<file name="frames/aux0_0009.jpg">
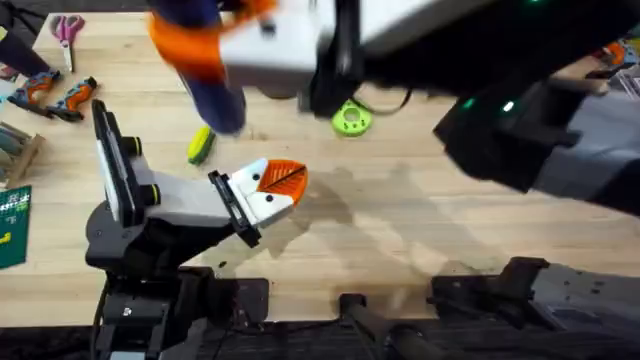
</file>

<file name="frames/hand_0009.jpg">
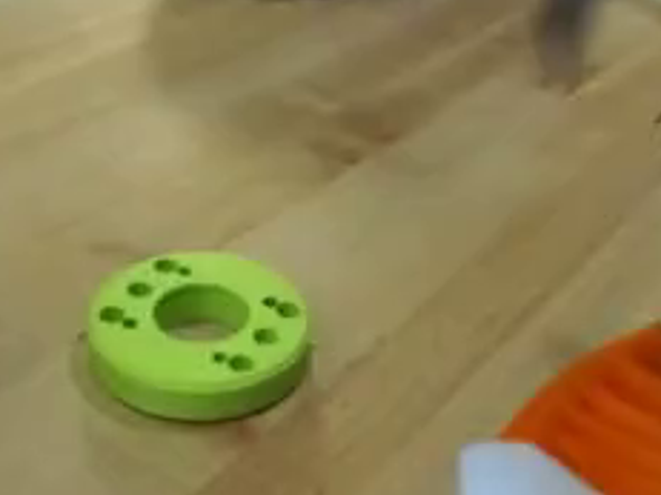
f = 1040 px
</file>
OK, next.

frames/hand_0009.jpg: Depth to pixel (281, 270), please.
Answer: 19.2 inches
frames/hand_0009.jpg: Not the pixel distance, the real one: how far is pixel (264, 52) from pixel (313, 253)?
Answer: 8.9 inches
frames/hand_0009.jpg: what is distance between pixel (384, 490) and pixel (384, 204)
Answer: 7.9 inches
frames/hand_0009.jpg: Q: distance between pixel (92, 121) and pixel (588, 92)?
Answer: 12.5 inches
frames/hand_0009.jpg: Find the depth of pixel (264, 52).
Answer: 27.0 inches
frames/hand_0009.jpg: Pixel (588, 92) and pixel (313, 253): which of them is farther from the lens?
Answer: Pixel (588, 92)
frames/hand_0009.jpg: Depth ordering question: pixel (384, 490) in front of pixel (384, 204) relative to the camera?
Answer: Yes
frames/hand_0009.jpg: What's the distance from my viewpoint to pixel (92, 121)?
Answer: 23.1 inches
